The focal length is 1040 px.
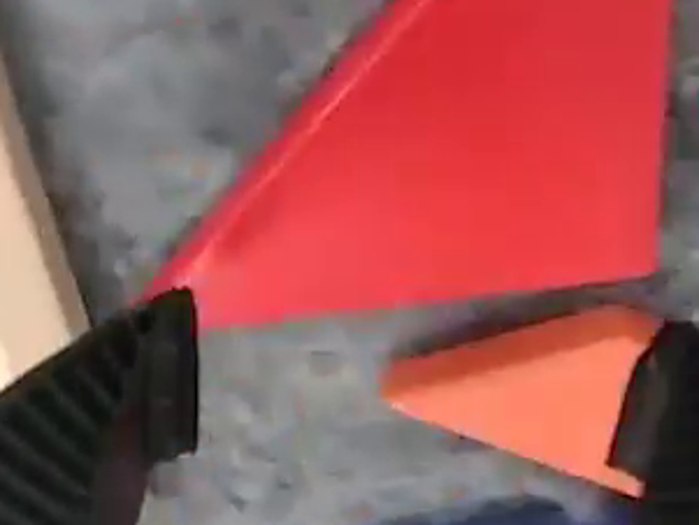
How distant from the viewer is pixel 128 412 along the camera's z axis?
108 mm

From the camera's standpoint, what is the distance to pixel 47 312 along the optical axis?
14.3cm

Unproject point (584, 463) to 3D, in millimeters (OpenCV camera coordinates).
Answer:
(33, 29, 158)

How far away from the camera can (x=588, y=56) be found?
134mm

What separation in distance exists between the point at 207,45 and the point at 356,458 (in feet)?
0.227

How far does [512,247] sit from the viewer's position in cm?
14.7

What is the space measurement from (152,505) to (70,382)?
0.068 metres

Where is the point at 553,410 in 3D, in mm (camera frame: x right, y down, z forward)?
(28, 20, 152)

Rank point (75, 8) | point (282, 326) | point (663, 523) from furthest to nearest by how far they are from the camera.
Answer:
point (282, 326) > point (75, 8) > point (663, 523)

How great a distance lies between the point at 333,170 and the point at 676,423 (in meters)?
0.055

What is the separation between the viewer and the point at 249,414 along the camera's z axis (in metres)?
0.162

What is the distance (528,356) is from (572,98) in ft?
0.121

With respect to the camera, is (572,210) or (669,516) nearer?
(669,516)

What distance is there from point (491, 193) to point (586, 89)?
1.8 centimetres

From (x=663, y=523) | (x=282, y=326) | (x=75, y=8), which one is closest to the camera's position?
(x=663, y=523)

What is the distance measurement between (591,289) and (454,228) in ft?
0.078

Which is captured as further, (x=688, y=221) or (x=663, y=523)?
(x=688, y=221)

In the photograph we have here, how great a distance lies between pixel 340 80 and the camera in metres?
0.136

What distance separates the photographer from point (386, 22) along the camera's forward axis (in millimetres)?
133

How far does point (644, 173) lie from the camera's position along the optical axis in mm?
143

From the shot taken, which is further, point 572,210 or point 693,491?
point 572,210

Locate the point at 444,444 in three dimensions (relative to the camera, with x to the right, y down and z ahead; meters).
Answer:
(0.014, 0.028, 0.165)

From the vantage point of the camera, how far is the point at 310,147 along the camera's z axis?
0.139 m
